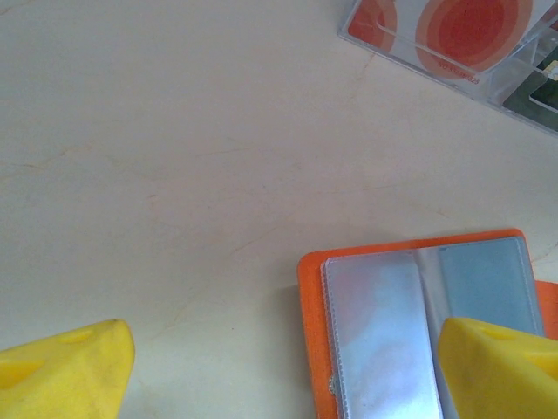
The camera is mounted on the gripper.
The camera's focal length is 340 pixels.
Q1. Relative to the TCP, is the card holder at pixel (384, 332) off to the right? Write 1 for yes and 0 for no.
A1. 1

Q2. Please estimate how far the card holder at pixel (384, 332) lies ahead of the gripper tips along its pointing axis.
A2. ~4.5 cm

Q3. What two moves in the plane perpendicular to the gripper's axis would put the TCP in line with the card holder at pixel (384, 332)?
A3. right 4.5 cm / down 4.4 cm

